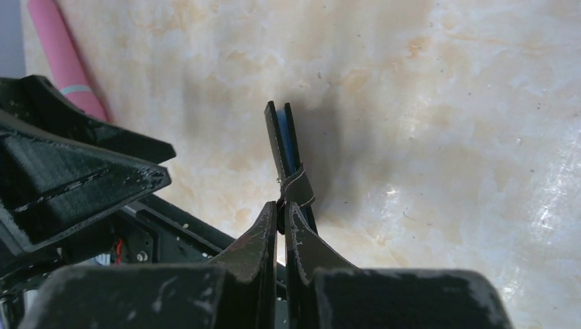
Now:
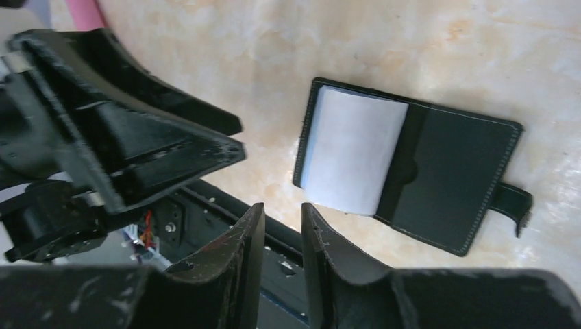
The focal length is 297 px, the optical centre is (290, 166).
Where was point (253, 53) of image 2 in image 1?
[220, 75]
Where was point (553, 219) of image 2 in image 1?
[526, 240]
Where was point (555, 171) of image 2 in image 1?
[524, 189]
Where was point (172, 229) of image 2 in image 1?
[144, 258]
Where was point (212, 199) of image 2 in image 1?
[186, 225]
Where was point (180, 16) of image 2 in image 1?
[148, 39]
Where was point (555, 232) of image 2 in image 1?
[530, 254]
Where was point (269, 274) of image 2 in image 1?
hidden
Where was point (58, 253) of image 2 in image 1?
[13, 289]
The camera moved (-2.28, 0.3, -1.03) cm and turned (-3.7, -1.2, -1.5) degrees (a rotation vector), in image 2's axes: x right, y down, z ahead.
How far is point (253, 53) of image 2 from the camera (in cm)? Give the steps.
In image 1: (220, 75)
Lens distortion: small
Without the rotation = (220, 75) rotated by (3.7, 1.2, 1.5) degrees = (228, 52)
Disparity in x = 228 − 253 = -25 px
Pixels from centre = 228 − 290 = -62 px
Depth = (focal length × move right − pixels from centre × move ahead) ÷ disparity = (297 × (-2.28) − (-62) × (-1.03)) ÷ (-25) = (-677.16 − 63.86) ÷ (-25) = -741.02 ÷ (-25) = 29.6 cm
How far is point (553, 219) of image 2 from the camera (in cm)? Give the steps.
In image 1: (526, 240)
Lens distortion: small
Without the rotation = (526, 240) rotated by (3.7, 1.2, 1.5) degrees = (531, 227)
Disparity in x = 531 − 553 = -22 px
Pixels from centre = 531 − 290 = 241 px
Depth = (focal length × move right − pixels from centre × move ahead) ÷ disparity = (297 × (-2.28) − 241 × (-1.03)) ÷ (-22) = (-677.16 − (-248.23)) ÷ (-22) = -428.93 ÷ (-22) = 19.5 cm
